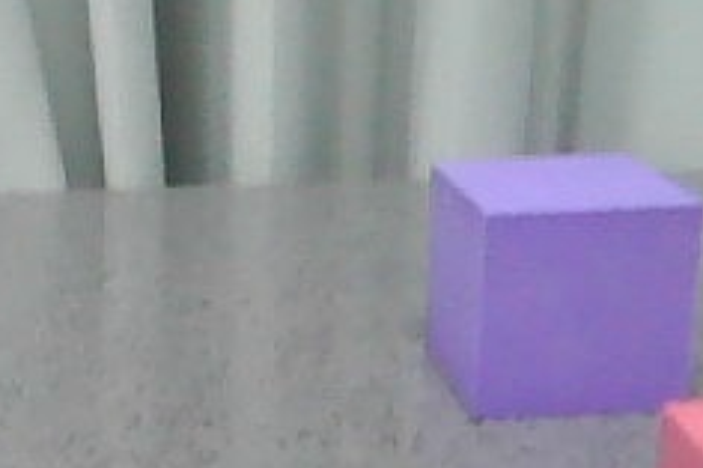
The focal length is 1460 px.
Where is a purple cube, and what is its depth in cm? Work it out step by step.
Location: (564, 257)
Opposite edges: (430, 286), (695, 286)
Span in pixels = 695 − 430 = 265 px
Real span ≈ 7.7 cm
Depth = focal length × real span / span in pixels = 1460 × 7.7 / 265 = 42.4 cm
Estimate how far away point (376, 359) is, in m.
0.455
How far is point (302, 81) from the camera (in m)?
0.659
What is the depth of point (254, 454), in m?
0.389
